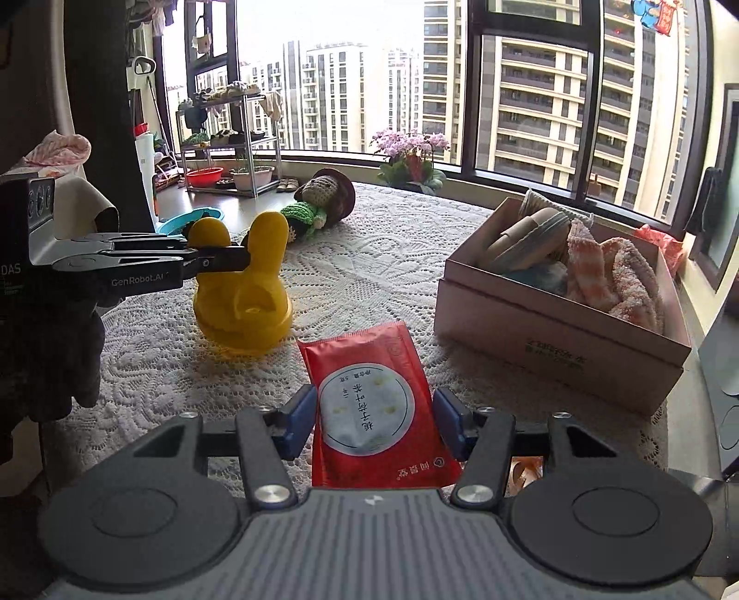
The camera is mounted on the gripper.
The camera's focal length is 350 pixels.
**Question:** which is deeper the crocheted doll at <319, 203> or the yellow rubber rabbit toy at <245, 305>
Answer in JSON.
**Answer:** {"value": "crocheted doll"}

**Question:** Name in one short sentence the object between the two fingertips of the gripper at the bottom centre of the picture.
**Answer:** It is a red packet with a round white label.

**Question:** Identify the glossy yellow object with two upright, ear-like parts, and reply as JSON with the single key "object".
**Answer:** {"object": "rabbit-shaped toy"}

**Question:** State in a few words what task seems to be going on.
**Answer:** Robot grippers handling tabletop objects

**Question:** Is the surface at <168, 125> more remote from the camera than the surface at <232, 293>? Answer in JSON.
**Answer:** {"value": true}

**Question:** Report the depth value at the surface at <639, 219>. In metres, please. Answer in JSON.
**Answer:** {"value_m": 1.44}

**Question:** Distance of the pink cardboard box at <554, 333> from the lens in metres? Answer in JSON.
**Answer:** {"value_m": 0.21}

